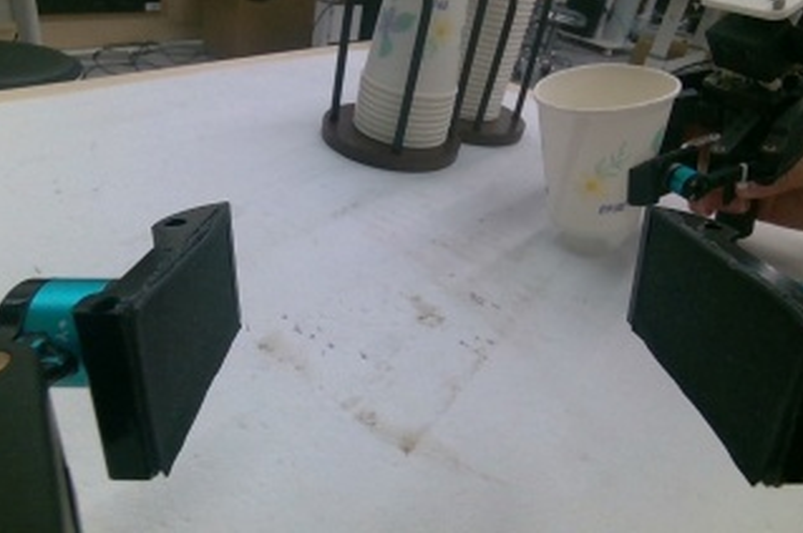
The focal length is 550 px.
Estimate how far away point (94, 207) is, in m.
0.285
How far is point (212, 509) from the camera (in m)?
0.161
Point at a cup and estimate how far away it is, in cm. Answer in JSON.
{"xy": [617, 119], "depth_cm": 28.0}
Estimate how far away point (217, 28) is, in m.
2.609
